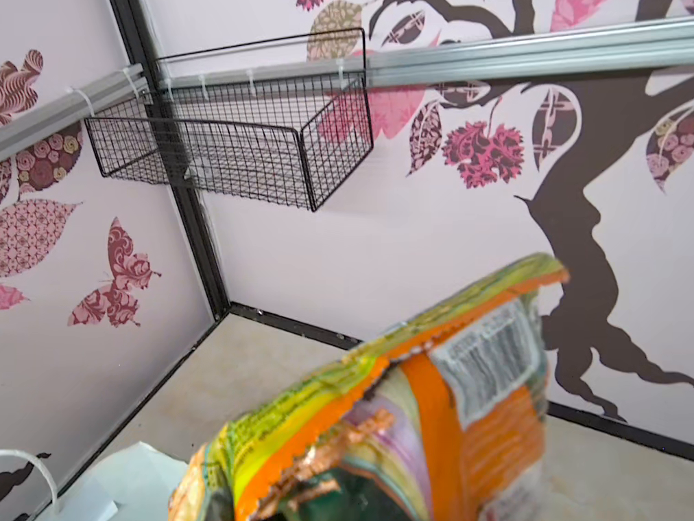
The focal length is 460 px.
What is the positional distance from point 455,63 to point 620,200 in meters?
0.22

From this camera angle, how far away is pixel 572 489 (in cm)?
58.6

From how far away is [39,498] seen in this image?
634 mm

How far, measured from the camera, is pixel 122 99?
63.4 cm

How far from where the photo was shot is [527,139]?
0.56m

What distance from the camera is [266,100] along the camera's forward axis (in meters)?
0.61

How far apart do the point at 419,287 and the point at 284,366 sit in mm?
244

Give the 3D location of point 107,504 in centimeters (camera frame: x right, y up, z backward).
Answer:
(-19.4, -18.7, -34.3)

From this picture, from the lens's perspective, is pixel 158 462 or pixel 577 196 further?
pixel 577 196

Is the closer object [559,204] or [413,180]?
[559,204]

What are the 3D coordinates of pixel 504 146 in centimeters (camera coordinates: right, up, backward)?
(16.5, 12.0, -56.9)

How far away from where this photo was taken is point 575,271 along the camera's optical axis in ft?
2.01

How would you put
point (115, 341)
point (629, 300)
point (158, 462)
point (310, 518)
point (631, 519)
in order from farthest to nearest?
1. point (115, 341)
2. point (629, 300)
3. point (631, 519)
4. point (158, 462)
5. point (310, 518)

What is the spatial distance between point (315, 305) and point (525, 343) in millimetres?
700

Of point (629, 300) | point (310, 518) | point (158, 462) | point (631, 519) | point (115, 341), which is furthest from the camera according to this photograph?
point (115, 341)

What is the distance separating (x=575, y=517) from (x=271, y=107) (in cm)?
56.1

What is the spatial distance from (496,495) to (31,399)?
70.4 centimetres

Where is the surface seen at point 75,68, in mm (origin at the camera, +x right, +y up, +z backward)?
(-387, 260, -586)

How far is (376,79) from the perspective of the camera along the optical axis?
540 millimetres

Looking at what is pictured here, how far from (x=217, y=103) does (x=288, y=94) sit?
130 mm

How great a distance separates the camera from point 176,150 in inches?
28.93

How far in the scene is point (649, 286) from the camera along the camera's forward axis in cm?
59.2

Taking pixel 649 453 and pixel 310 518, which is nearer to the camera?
pixel 310 518
